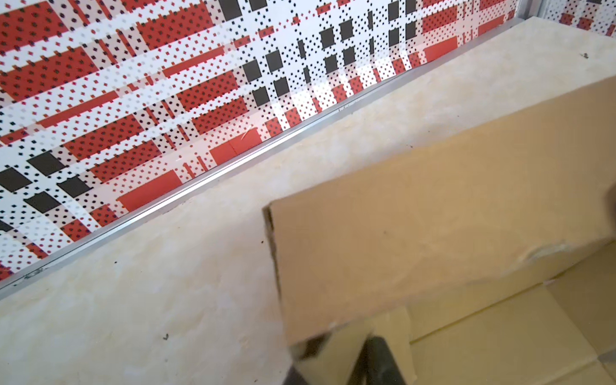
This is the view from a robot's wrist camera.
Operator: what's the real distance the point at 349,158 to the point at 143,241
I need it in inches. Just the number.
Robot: 9
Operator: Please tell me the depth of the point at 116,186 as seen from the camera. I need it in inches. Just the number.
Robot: 15
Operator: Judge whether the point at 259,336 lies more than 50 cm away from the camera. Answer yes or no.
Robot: No
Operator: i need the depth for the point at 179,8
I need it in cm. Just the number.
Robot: 30
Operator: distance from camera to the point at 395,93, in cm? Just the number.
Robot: 39
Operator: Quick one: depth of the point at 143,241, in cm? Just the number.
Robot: 32
